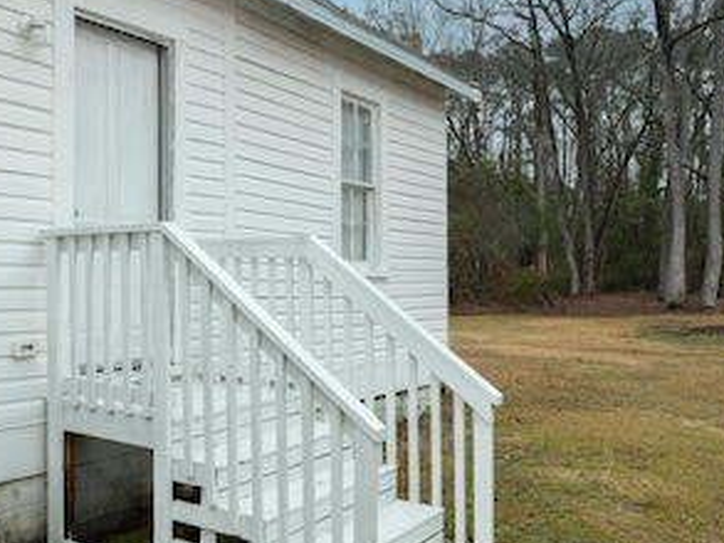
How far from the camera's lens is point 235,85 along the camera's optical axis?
18.2 feet

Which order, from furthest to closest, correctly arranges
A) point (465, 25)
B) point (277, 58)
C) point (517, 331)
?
1. point (465, 25)
2. point (517, 331)
3. point (277, 58)

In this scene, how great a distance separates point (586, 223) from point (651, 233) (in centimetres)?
336

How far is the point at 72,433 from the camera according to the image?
3.81 metres

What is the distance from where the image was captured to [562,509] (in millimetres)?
4932

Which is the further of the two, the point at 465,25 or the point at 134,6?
the point at 465,25

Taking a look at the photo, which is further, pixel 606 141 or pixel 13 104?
pixel 606 141

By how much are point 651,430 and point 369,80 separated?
13.4ft

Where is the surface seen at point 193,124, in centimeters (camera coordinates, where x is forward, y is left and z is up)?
(512, 115, 99)

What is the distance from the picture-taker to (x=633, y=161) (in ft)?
109

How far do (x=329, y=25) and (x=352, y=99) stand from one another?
3.10ft

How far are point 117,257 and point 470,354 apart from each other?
386 inches

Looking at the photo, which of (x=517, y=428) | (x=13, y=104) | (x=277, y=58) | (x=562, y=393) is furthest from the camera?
(x=562, y=393)

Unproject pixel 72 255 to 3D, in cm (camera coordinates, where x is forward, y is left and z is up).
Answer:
(374, 147, 8)

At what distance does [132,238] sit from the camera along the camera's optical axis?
3526 mm

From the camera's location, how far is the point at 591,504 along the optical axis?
5.08 metres

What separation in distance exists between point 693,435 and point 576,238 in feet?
82.3

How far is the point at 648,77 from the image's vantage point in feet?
100

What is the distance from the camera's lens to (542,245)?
98.5 feet

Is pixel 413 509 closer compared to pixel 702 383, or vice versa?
pixel 413 509

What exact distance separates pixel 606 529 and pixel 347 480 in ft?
5.34

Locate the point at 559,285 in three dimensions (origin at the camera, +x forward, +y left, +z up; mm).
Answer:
(30631, -7245, -550)

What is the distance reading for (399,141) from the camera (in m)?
7.88
